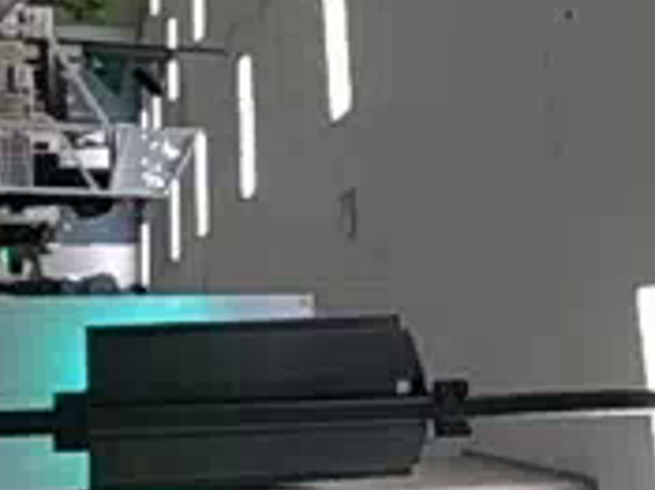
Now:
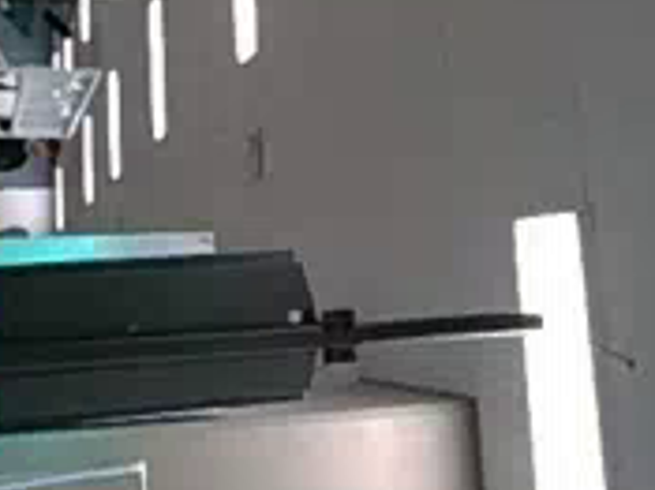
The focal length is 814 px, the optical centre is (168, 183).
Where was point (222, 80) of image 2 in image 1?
[314, 139]
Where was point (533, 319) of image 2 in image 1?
out of view
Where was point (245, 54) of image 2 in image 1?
[337, 113]
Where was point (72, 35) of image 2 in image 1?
[161, 93]
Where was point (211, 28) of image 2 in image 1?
[302, 86]
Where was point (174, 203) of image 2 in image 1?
[263, 262]
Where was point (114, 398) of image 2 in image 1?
[214, 466]
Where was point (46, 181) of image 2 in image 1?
[132, 238]
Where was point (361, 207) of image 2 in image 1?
[463, 270]
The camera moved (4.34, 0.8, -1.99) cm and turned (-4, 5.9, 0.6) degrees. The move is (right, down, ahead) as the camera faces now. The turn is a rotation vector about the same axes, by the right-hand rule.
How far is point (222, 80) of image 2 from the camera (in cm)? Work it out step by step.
Match in image 1: (314, 139)
Lens distortion: small
With the camera's turn undone = (314, 139) rotated by (4, -5.9, -0.6) degrees = (229, 82)
Shift in x = 229 − 222 = 7 px, too small to triangulate
Estimated depth ≈ 500.4 cm
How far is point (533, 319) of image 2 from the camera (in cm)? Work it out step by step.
Match in image 1: out of view, so can't triangulate
Estimated depth ≈ 185.1 cm
